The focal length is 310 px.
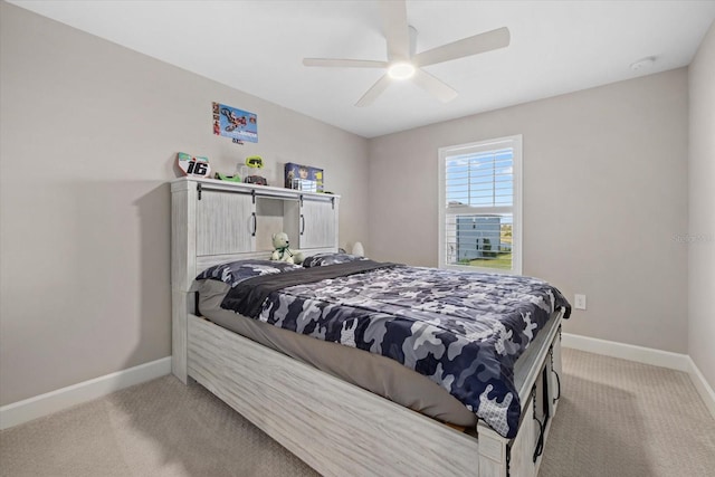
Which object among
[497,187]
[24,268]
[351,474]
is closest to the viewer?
[351,474]

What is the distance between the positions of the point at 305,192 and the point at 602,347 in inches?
125

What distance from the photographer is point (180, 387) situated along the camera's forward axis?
228cm

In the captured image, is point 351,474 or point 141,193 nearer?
point 351,474

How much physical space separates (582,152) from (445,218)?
1.50 metres

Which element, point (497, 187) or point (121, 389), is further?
point (497, 187)

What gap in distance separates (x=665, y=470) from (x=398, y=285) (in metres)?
1.53

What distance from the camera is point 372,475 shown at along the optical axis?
1.21 meters

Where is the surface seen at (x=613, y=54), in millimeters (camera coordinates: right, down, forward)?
(1925, -1384, 2338)

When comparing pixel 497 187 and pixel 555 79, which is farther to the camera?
pixel 497 187

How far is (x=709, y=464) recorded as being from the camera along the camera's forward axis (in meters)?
1.51

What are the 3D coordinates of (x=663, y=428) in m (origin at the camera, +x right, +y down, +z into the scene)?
(1.75, 1.09, 1.78)

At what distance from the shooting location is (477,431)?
97 centimetres

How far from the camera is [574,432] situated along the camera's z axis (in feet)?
5.72

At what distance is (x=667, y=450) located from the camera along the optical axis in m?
1.61

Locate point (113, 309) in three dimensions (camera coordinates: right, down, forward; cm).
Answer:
(-174, 51, 222)

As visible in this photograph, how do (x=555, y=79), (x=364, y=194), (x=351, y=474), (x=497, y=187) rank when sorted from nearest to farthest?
(x=351, y=474)
(x=555, y=79)
(x=497, y=187)
(x=364, y=194)

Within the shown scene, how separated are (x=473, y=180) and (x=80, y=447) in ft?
12.7

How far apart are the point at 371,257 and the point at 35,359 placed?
11.3ft

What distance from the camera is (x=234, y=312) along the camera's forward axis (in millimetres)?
1925

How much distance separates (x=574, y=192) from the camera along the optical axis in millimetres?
2990

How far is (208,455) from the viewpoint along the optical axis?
1.58m

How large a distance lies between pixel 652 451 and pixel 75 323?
3.45 m
